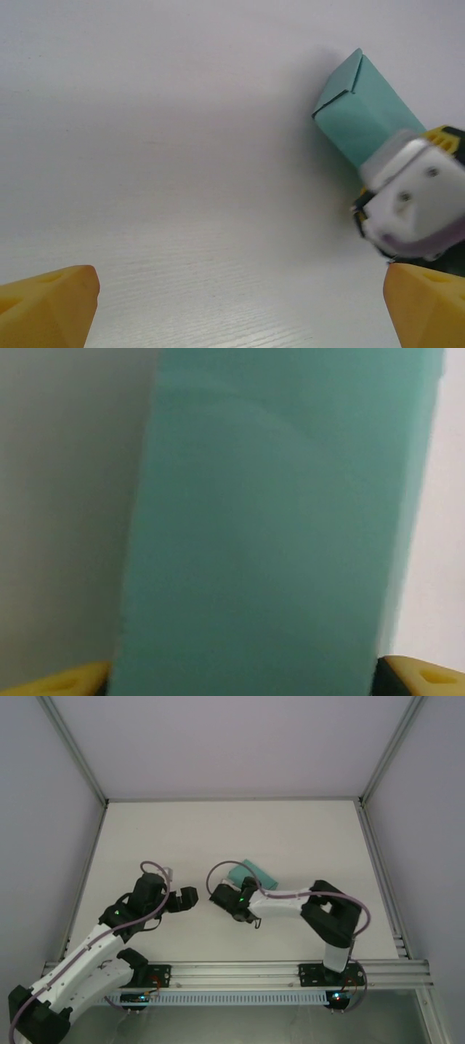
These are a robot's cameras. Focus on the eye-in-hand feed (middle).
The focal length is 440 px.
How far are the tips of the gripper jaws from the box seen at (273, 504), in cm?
4.6 cm
